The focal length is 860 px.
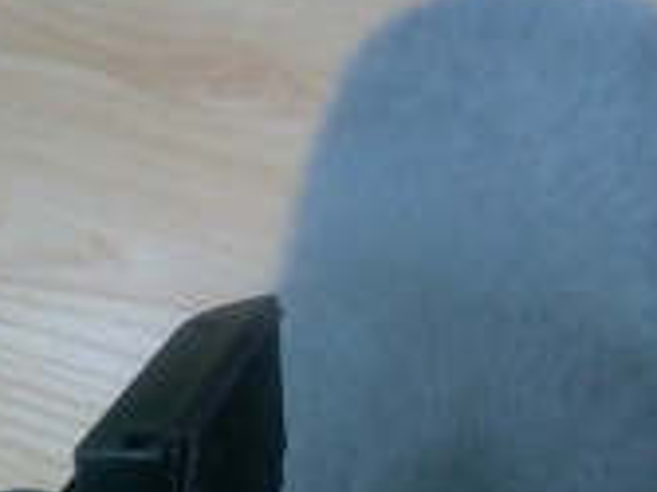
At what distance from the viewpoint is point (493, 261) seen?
13.6 centimetres

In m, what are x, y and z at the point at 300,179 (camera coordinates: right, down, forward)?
(-0.006, -0.015, 0.202)

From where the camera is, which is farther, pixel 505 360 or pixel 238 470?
pixel 505 360

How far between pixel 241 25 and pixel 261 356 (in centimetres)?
17.1

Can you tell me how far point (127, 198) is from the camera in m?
0.21

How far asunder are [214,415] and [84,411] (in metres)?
0.11

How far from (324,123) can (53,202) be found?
0.07m

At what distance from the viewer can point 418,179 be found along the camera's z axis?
0.16 m

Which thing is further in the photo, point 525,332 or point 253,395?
point 525,332

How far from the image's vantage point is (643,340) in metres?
0.12

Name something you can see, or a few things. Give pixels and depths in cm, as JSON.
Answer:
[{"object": "fuzzy grey knit mitten", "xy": [529, 364], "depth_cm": 11.9}]

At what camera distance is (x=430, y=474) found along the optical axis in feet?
0.36

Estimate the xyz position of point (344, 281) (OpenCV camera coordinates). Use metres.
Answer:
(0.003, 0.006, 0.146)

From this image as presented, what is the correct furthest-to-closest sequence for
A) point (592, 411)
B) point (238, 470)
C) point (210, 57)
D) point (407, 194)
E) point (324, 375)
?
point (210, 57)
point (407, 194)
point (324, 375)
point (592, 411)
point (238, 470)

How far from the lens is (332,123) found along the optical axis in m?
0.21

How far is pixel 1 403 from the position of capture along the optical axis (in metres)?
0.18

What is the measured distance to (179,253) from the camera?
0.19 m

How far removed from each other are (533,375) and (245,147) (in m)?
0.11
